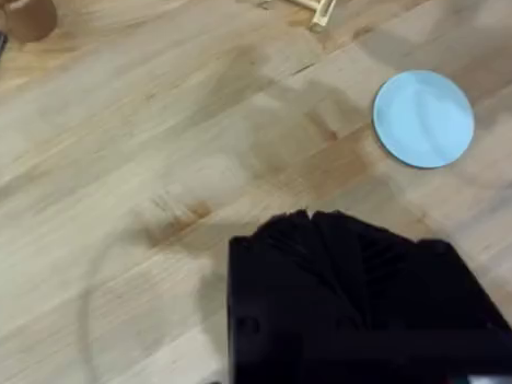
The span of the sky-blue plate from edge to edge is 11.7 centimetres.
